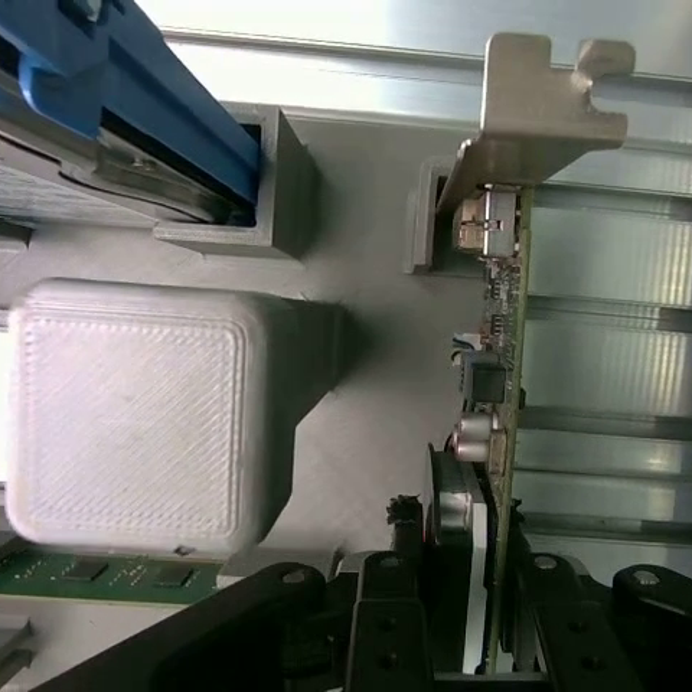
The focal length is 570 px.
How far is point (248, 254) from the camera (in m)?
0.181
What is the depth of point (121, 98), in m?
0.083
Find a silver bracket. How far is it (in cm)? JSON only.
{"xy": [542, 121], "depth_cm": 8.0}
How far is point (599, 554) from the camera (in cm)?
21.2
